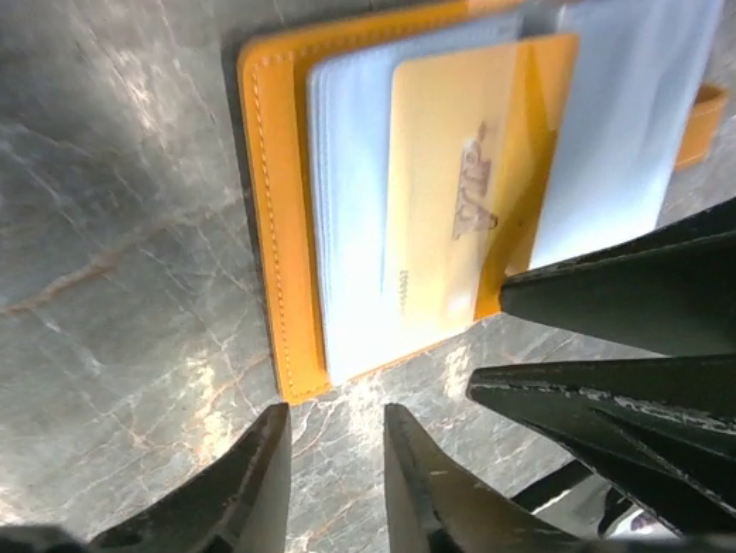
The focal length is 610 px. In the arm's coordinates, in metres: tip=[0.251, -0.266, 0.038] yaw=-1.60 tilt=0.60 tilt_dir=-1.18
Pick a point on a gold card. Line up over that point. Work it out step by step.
Gold card: pixel (455, 183)
Spot straight below the gripper: (277, 350)
Error right in the image: about 0.050 m
Error up in the image: about 0.041 m
Image right, in the arm's axes = (cos(yaw), sin(yaw)) = (cos(-1.60), sin(-1.60)) = (-0.029, -1.000)
Image up, in the arm's axes = (-sin(yaw), cos(yaw)) = (1.000, -0.029)
Move = error right * image right + error up * image up = 0.050 * (-0.029, -1.000) + 0.041 * (1.000, -0.029) = (0.040, -0.051) m
Goal = tip + move = (0.251, -0.266) + (0.040, -0.051) = (0.291, -0.317) m
Distance to move = sqrt(0.040^2 + (-0.051)^2) = 0.065 m
Lined up already (within 0.02 m)? 0.065 >= 0.02, so no
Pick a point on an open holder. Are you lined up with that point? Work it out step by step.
Open holder: pixel (271, 212)
Spot straight below the gripper: (277, 350)
Error right in the image: about 0.001 m
Error up in the image: about 0.042 m
Image right, in the arm's axes = (cos(yaw), sin(yaw)) = (cos(-1.60), sin(-1.60)) = (-0.029, -1.000)
Image up, in the arm's axes = (-sin(yaw), cos(yaw)) = (1.000, -0.029)
Move = error right * image right + error up * image up = 0.001 * (-0.029, -1.000) + 0.042 * (1.000, -0.029) = (0.042, -0.002) m
Goal = tip + move = (0.251, -0.266) + (0.042, -0.002) = (0.293, -0.268) m
Distance to move = sqrt(0.042^2 + (-0.002)^2) = 0.042 m
Lined up (within 0.02 m)? 0.042 >= 0.02, so no
